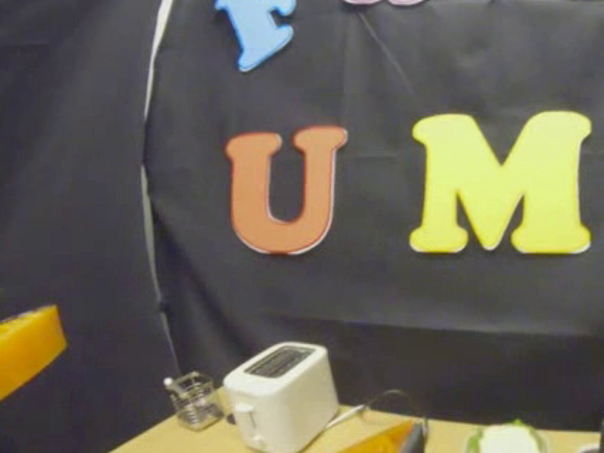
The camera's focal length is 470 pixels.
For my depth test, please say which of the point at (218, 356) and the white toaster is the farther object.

point at (218, 356)

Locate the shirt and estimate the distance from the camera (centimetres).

not in this picture

